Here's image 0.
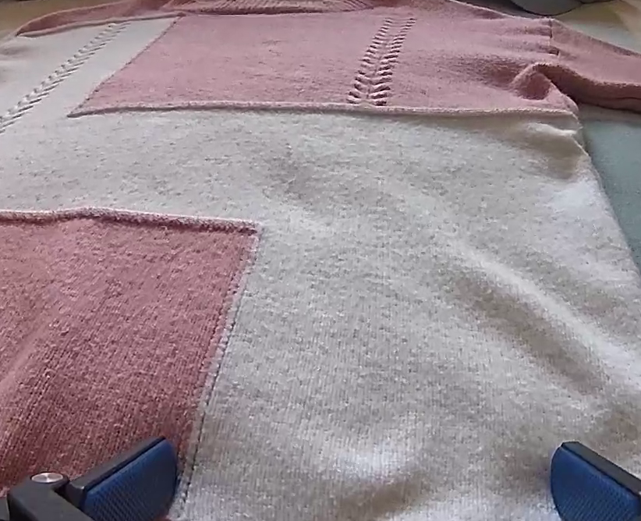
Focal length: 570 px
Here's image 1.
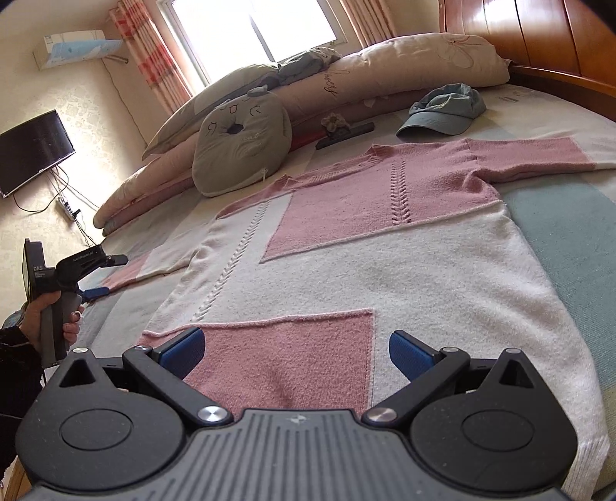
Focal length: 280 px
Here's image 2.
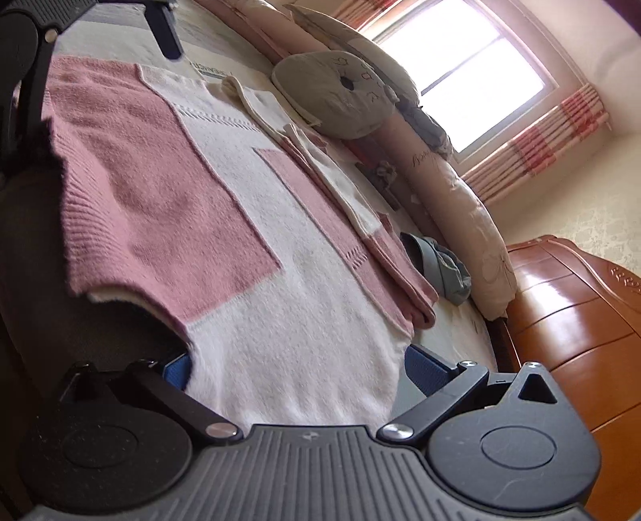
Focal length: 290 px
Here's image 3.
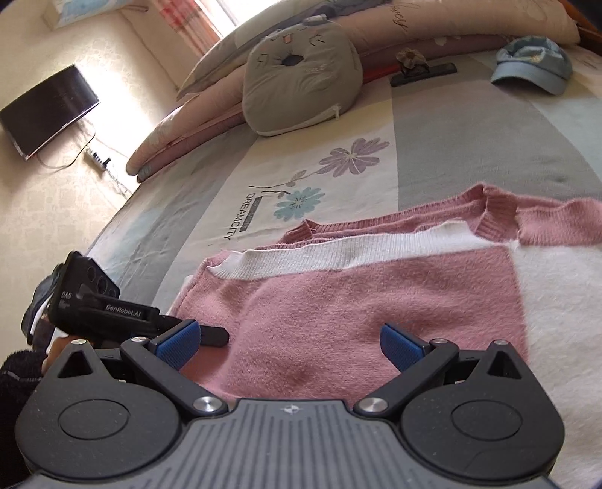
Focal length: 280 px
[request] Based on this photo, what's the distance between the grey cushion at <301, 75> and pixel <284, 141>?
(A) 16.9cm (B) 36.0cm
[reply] (A) 16.9cm
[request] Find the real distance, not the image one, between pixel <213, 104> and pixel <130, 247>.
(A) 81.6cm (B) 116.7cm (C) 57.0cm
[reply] (C) 57.0cm
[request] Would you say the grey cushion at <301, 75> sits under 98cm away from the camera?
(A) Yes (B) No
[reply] (A) Yes
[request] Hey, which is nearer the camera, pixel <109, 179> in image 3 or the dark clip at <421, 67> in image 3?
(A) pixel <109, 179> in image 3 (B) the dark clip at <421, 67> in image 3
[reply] (B) the dark clip at <421, 67> in image 3
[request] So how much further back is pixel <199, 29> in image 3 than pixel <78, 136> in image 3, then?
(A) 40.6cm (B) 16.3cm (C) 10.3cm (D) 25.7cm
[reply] (A) 40.6cm
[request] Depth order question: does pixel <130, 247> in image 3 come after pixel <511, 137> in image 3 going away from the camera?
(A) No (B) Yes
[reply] (B) Yes
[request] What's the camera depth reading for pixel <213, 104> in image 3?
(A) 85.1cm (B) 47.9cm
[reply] (A) 85.1cm
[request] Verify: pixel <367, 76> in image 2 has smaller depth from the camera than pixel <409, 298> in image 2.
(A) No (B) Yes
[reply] (A) No
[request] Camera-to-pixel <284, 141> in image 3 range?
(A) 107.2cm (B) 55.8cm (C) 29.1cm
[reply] (B) 55.8cm
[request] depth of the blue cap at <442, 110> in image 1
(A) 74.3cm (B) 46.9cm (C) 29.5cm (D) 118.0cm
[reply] (B) 46.9cm
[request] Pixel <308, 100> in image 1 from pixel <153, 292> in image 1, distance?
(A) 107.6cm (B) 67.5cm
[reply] (B) 67.5cm
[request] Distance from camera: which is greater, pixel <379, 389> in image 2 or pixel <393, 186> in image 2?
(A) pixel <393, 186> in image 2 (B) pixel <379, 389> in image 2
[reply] (A) pixel <393, 186> in image 2
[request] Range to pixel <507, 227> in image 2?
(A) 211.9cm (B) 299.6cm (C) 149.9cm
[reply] (A) 211.9cm
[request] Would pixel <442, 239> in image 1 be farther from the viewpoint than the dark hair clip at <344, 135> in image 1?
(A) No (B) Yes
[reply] (A) No
